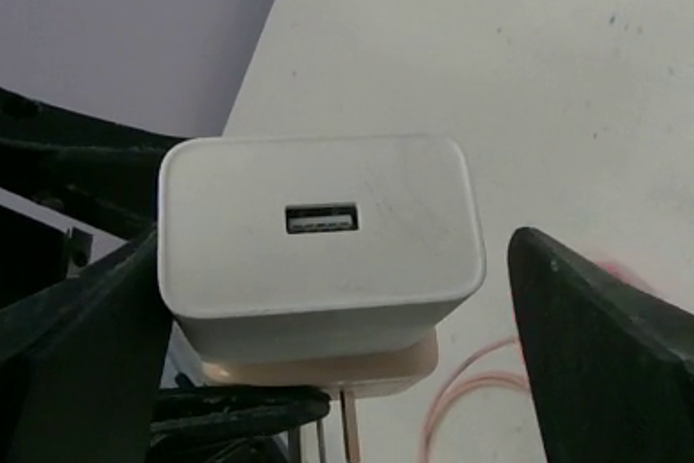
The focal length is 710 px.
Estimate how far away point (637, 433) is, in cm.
8.6
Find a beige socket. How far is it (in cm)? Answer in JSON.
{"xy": [355, 369], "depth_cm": 15.7}
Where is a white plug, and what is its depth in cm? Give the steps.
Location: (319, 231)
Endpoints: (166, 302), (466, 296)
Span in the image = sqrt((466 - 166)^2 + (302 - 296)^2) = 300 px
Physical span: about 4.7 cm
Distance from the camera = focal length * physical span / span in the image = 710 * 4.7 / 300 = 11.1 cm
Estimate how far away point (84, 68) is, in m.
0.64
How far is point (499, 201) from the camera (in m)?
0.41
